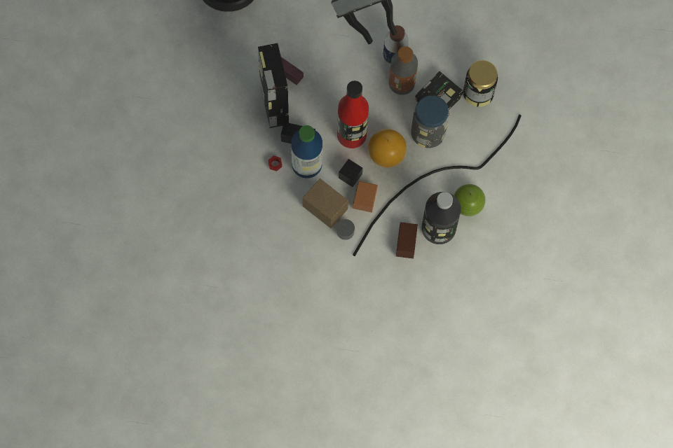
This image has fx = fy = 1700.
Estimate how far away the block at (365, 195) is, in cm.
346.1
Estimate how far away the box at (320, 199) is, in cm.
335.9
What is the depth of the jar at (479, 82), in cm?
340.0
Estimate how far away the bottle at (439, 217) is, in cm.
316.4
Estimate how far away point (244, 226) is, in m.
3.378
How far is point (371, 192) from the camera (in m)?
3.376
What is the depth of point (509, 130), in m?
3.456
